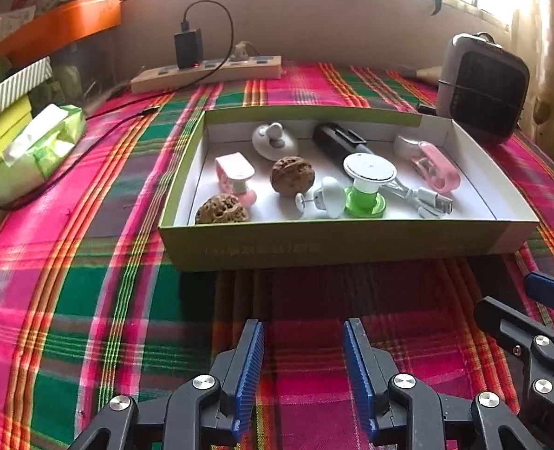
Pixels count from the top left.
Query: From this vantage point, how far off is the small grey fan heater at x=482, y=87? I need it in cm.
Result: 24.9 centimeters
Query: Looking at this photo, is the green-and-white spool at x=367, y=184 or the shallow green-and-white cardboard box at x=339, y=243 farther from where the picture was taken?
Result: The green-and-white spool
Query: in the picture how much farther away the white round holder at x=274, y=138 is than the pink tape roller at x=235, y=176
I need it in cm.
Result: 4.6 centimeters
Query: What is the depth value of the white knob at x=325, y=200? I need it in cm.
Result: 17.0 centimeters
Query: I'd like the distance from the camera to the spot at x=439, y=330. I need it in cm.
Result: 12.7 centimeters
